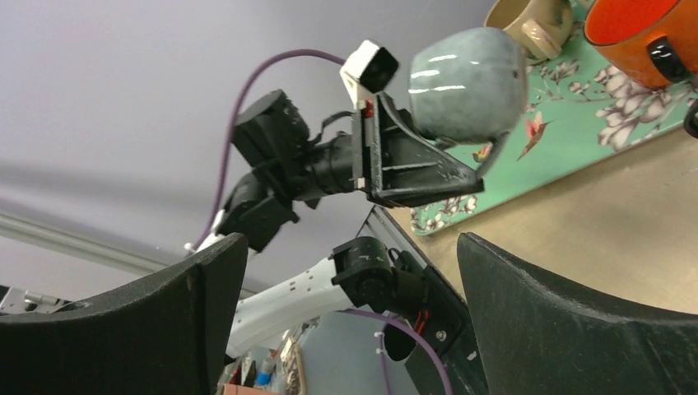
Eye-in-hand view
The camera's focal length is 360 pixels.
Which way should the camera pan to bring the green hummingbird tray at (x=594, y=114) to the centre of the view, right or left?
Right.
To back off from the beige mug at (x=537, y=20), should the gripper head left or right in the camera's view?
Left.
